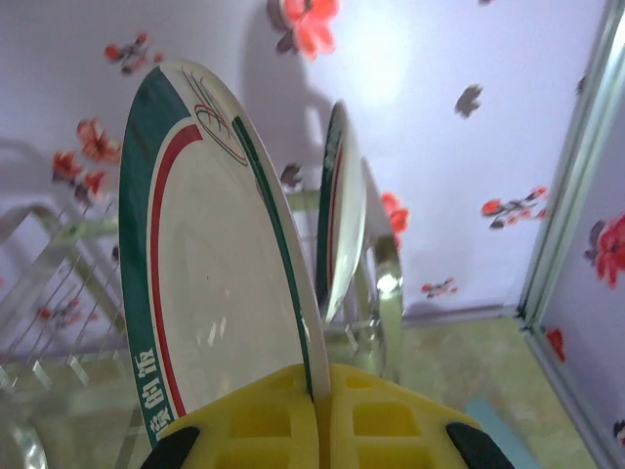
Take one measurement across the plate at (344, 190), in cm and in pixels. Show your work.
Actual size: about 14.7 cm
Opposite edges: (335, 313), (348, 116)
Apparent size = sqrt((348 - 335)^2 + (313 - 116)^2) = 197 px
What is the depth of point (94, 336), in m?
0.769
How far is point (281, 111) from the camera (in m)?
0.519
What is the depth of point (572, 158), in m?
0.545
